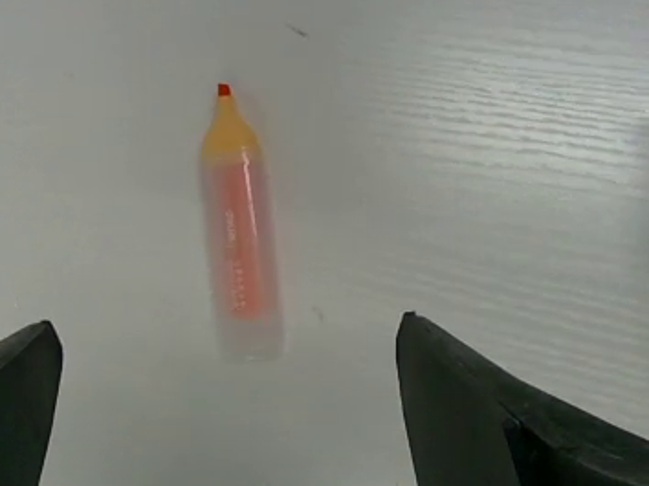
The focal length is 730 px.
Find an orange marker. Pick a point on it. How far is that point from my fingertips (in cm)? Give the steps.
Where the fingertips would meet: pixel (227, 333), depth ≈ 14.9 cm
Orange marker: pixel (242, 261), depth ≈ 28.0 cm
Forward = object depth - fingertip depth = 28.0 - 14.9 = 13.1 cm
Right of the fingertips ≈ 0.1 cm
Down from the fingertips ≈ -1.1 cm
Straight-line distance = √(forward² + right² + down²) = √(13.1² + 0.1² + (-1.1)²) = 13.1 cm
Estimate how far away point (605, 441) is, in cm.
8.3
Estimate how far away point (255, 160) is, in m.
0.280
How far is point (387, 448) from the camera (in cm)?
27.3
